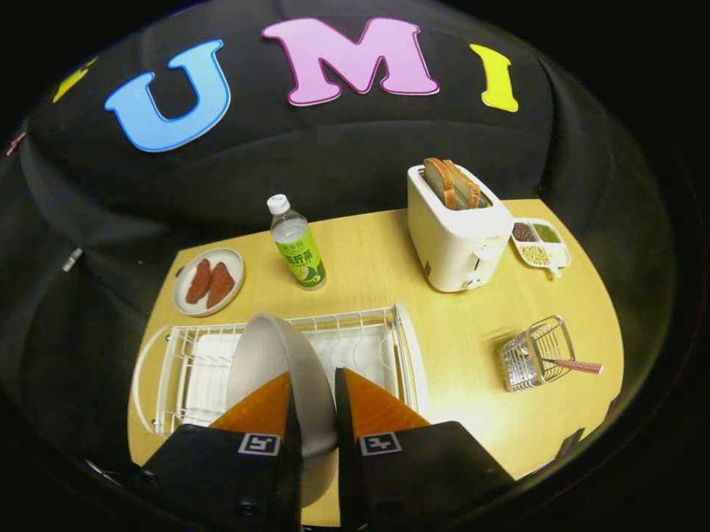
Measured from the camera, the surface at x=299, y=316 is 0.424 metres away.
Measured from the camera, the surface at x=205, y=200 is 0.528 metres away.
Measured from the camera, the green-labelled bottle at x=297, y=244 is 0.358 metres away.
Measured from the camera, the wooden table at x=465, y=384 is 0.307 metres away.
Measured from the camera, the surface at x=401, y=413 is 0.086 metres away.
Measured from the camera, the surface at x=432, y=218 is 0.349 metres away.
